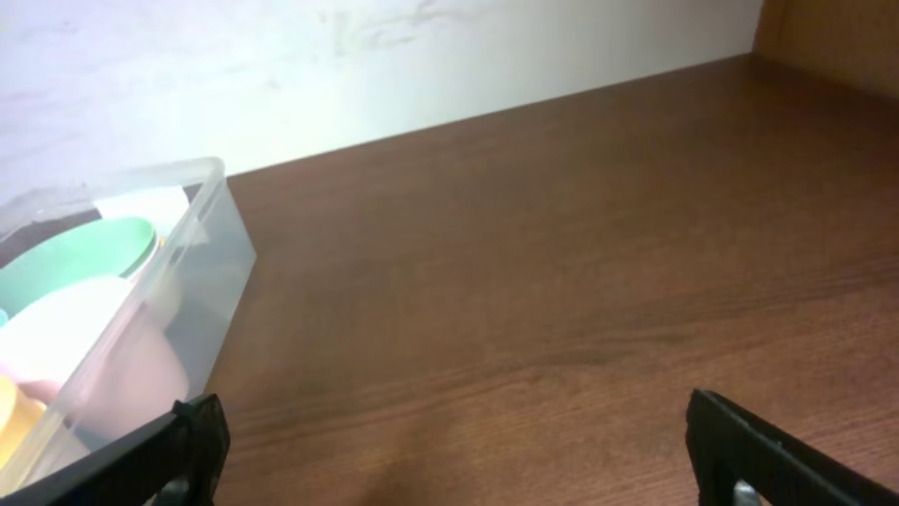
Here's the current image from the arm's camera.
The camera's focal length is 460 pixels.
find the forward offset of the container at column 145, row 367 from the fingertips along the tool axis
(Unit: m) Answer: 0.133 meters
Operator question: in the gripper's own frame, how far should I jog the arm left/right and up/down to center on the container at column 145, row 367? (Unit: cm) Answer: 17.1 centimeters to the left / 9.5 centimeters down
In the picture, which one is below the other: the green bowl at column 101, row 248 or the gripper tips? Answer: the gripper tips
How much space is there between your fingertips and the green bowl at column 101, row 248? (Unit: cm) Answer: 41.3 centimeters
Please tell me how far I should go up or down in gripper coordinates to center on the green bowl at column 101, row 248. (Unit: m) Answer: 0.086 meters down
